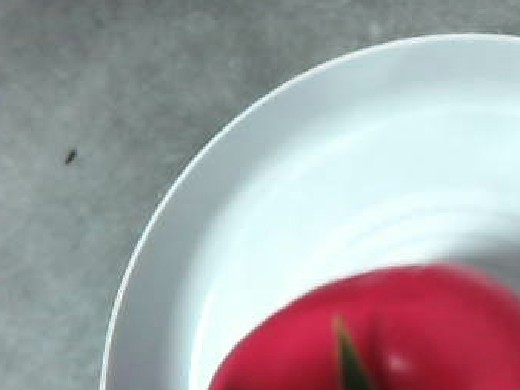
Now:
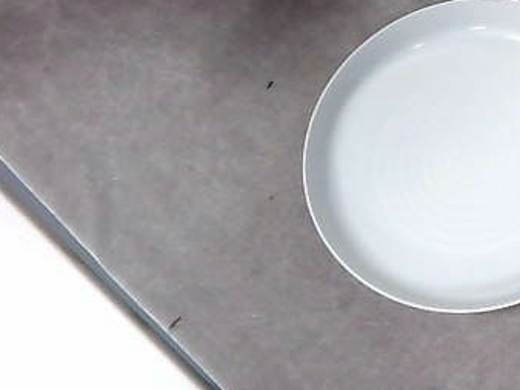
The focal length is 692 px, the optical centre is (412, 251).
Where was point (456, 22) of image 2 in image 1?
[442, 74]
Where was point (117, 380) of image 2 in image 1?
out of view
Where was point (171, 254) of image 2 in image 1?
out of view
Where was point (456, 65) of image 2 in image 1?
[437, 171]
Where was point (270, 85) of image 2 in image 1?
[69, 158]
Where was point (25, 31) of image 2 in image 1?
out of view
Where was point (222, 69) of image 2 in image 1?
out of view
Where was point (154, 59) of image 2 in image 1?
out of view
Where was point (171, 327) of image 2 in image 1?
out of view
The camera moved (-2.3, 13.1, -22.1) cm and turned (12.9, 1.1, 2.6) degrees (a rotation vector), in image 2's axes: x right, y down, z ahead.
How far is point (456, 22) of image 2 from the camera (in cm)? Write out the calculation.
In image 1: (442, 74)
Lens distortion: small
With the camera's turn undone = (442, 74) rotated by (-12.9, -1.1, -2.6) degrees = (424, 233)
Disparity in y = 233 − 22 = 211 px
Pixels from centre = 233 − 251 = -18 px
Depth = (focal length × move down − pixels from centre × move ahead) / disparity = (692 × 13.1 − (-18) × (-22.1)) / 211 = (9065.2 − 397.8) / 211 = 8667.4 / 211 = 41.1 cm
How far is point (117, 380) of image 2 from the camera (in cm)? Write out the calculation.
In image 1: out of view, so can't triangulate
Depth ≈ 40.4 cm
